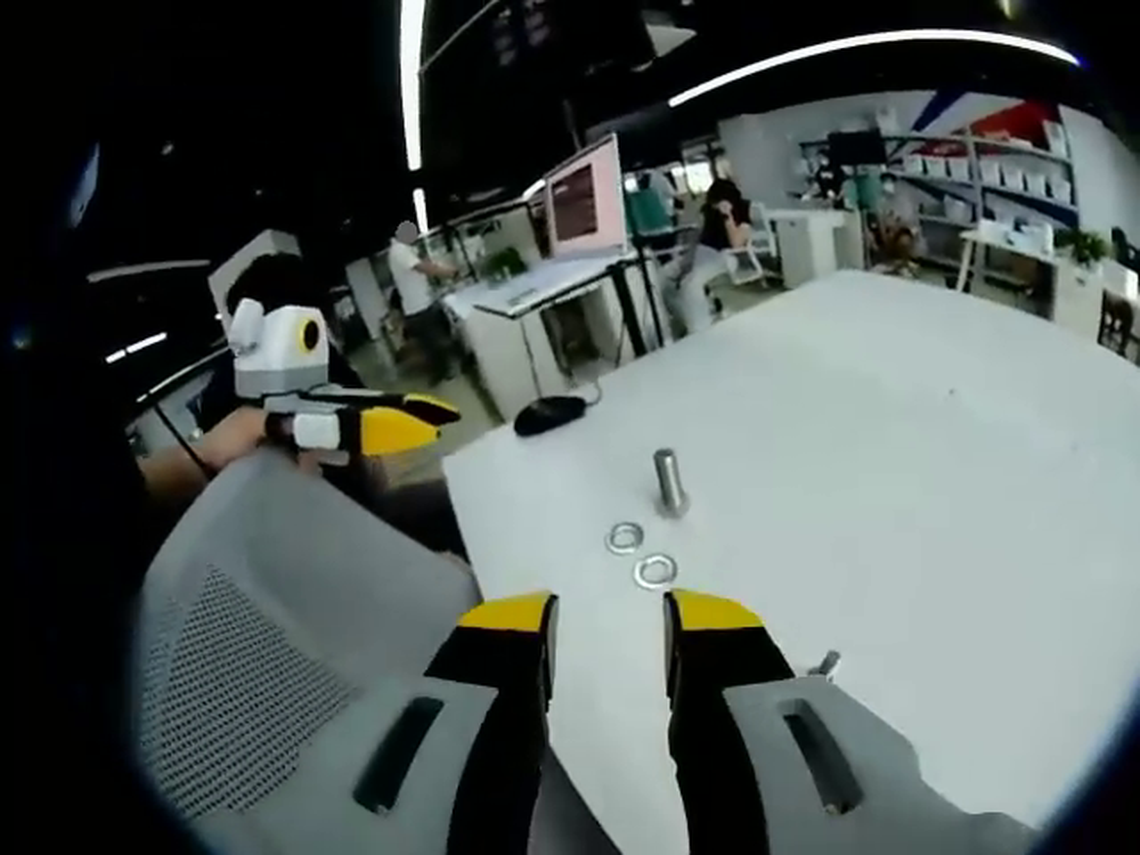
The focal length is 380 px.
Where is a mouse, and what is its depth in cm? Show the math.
Location: (556, 410)
Endpoints: (515, 425), (583, 399)
Apparent span = √((583 - 515)² + (425 - 399)²) = 73 px
Real span ≈ 10.9 cm
Distance = focal length · real span / apparent span = 380 · 10.9 / 73 = 56.7 cm
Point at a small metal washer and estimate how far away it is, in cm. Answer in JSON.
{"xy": [659, 565], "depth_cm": 29.8}
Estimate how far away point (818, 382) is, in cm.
45.8
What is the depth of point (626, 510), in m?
0.37
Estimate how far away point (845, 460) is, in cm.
32.5
